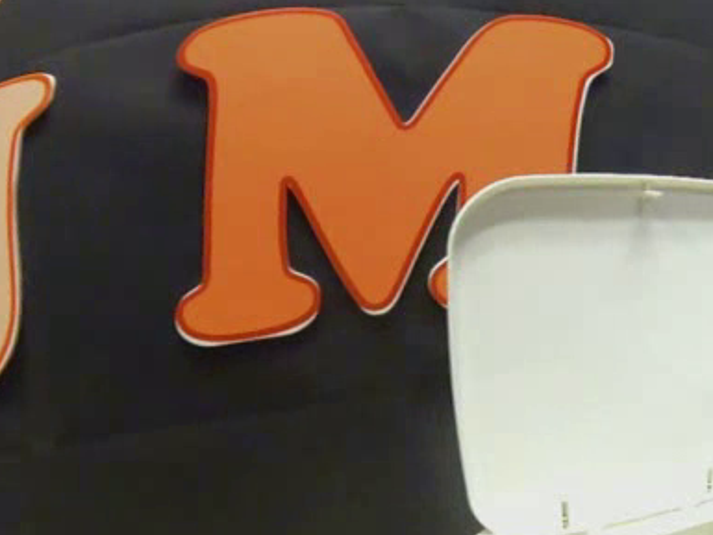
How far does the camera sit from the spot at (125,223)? 47cm
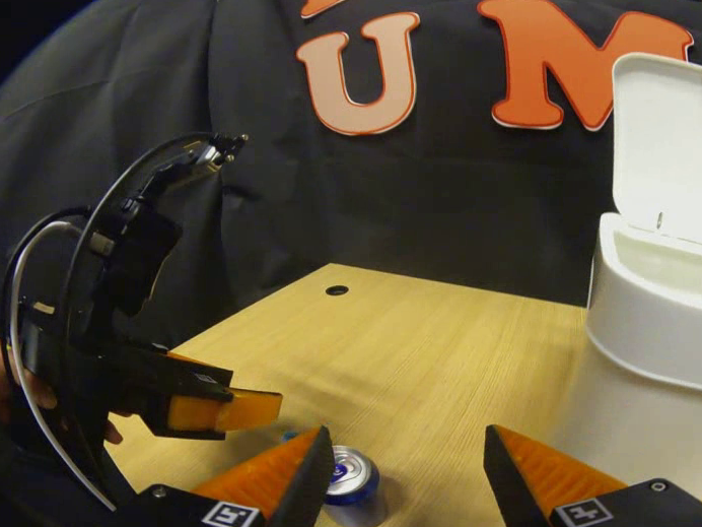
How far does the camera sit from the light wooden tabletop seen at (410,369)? 46cm
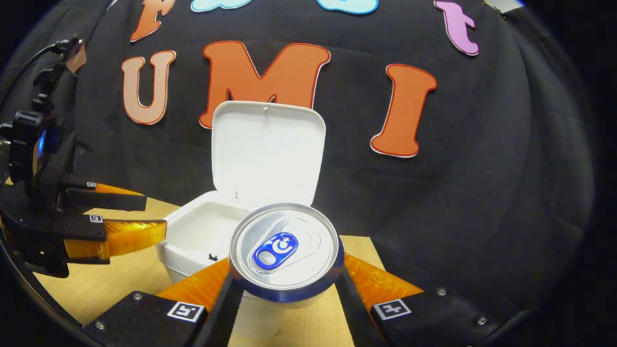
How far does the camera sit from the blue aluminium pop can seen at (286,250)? 11cm
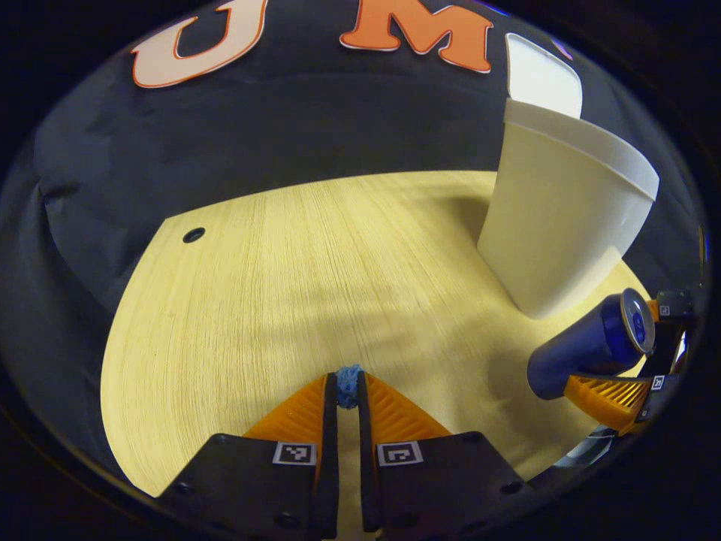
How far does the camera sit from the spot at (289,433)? 7cm
